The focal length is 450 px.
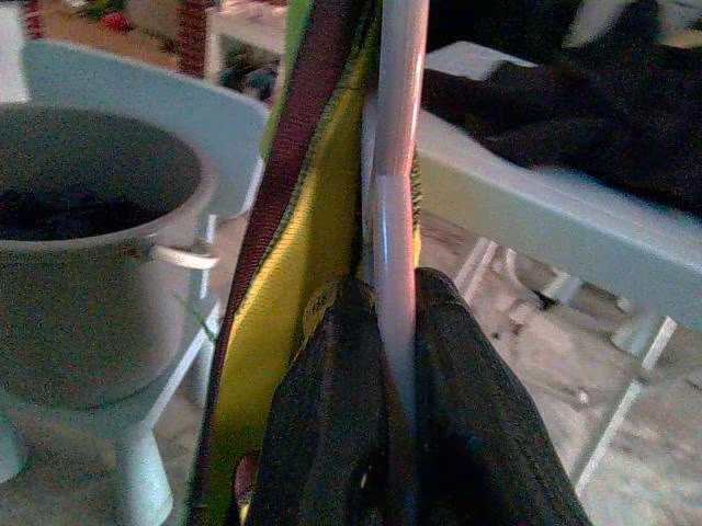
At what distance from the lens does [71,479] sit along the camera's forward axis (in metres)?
0.82

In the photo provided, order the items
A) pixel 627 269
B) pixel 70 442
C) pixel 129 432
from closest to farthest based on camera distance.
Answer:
pixel 627 269, pixel 129 432, pixel 70 442

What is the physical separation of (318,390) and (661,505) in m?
1.27

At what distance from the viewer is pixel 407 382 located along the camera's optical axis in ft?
0.23

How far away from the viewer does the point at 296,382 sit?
6.5 centimetres

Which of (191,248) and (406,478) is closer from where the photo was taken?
(406,478)

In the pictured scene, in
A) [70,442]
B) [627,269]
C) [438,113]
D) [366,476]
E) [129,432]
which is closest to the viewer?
[366,476]

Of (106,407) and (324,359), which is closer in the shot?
(324,359)

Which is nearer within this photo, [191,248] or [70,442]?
[191,248]

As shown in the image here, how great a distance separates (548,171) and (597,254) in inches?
3.64

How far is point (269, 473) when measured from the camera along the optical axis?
0.06 metres

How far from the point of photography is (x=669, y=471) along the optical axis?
1.07 meters

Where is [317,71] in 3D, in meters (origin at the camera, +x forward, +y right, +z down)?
(0.092, -0.007, -0.038)

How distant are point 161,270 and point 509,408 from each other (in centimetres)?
49.8

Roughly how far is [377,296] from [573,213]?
0.30 meters

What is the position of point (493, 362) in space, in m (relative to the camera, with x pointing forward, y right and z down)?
(0.066, 0.021, 0.016)

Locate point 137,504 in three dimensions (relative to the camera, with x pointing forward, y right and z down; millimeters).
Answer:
(697, -337, 389)

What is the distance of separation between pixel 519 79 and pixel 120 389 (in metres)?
0.61

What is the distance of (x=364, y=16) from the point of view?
87 mm

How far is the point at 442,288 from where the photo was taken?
79mm

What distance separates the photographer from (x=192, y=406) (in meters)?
0.91

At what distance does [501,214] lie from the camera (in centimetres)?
33.6
